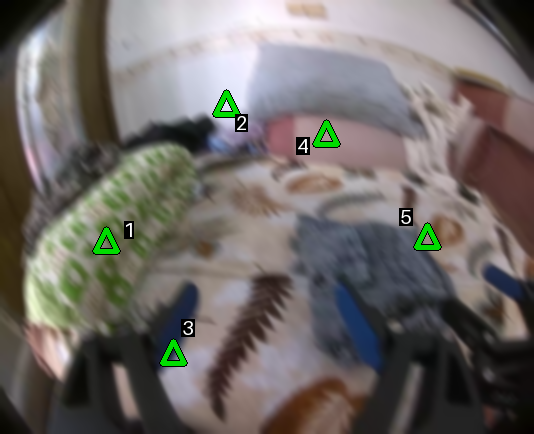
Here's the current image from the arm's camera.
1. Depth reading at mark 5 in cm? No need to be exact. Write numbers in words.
thirty-six centimetres
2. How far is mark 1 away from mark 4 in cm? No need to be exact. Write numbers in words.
sixty-seven centimetres
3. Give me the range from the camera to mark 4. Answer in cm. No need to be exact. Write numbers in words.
sixty-one centimetres
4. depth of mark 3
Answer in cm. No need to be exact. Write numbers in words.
seven centimetres
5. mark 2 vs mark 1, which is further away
mark 2
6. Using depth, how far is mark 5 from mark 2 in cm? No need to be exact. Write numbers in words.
ninety-four centimetres
